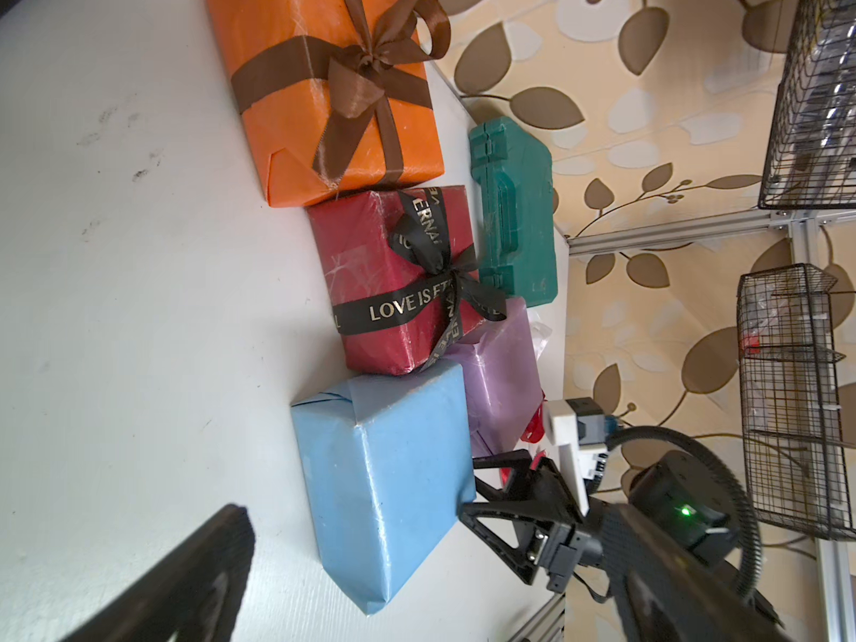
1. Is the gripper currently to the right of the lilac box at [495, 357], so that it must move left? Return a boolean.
false
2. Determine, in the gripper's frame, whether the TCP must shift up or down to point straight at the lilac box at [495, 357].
down
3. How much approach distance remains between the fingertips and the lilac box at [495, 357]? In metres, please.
0.265 metres
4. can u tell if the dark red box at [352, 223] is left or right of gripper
left
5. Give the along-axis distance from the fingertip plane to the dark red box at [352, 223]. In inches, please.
8.2 inches
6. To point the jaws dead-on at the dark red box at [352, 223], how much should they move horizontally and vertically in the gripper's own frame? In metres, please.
left 0.057 metres, up 0.026 metres
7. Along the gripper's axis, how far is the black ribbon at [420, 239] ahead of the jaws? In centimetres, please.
20.0 centimetres
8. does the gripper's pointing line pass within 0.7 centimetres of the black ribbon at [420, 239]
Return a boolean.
false
